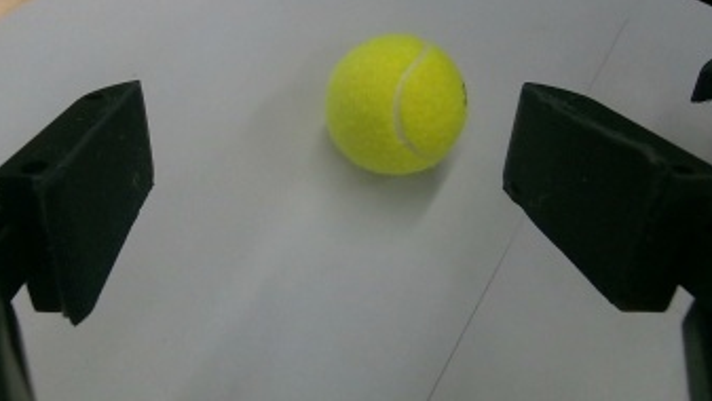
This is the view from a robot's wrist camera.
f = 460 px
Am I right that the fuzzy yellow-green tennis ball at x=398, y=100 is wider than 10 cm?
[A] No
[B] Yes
A
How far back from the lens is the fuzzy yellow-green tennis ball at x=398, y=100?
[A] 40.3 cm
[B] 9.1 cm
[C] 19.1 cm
C
